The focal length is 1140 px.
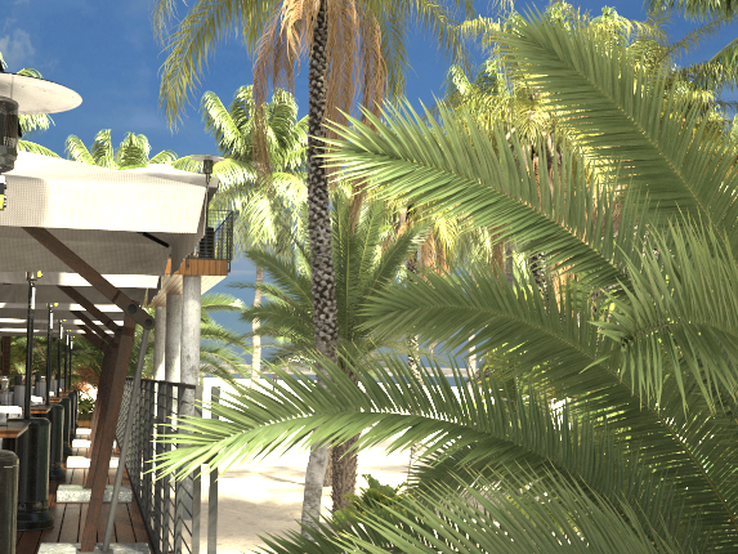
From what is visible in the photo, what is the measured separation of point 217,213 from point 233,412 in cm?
4771

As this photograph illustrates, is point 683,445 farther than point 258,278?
No

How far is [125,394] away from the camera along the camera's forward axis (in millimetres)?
13512

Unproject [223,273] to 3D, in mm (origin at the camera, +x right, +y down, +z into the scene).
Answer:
(-2882, -64, 22504)

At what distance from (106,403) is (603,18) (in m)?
33.2

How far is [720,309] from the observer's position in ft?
9.03

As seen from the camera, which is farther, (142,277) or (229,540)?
(229,540)

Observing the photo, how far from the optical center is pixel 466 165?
374 cm

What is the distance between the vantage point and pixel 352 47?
18.9 metres

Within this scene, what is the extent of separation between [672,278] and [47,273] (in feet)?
21.2

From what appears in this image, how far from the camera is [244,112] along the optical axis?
52.3 m

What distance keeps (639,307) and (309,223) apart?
1937cm

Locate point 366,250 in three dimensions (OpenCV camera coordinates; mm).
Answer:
(-53, -494, 21385)

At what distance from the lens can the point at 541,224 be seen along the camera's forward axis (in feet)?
12.4

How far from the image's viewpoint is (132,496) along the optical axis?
9.52 metres

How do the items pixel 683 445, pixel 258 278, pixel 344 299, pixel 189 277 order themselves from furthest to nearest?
pixel 258 278 > pixel 189 277 > pixel 344 299 > pixel 683 445

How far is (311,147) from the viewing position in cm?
1975

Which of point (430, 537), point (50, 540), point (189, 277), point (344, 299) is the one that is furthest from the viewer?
point (189, 277)

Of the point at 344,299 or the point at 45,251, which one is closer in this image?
the point at 45,251

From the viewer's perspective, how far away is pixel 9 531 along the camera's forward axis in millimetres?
4305

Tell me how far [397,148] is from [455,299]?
1762 millimetres

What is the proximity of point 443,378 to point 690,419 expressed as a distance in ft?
3.55

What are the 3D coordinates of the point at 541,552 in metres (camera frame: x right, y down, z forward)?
(0.47, 0.75, 3.12)
